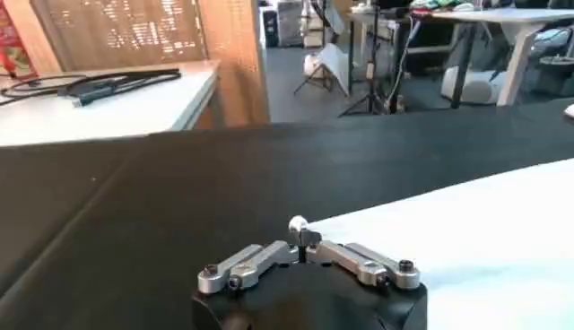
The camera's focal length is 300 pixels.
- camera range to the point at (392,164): 31.0cm
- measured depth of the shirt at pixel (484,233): 21.5cm
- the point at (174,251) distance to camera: 22.3cm
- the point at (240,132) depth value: 41.4cm
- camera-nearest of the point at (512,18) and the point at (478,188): the point at (478,188)
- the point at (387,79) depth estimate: 338.3cm
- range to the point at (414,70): 357.1cm
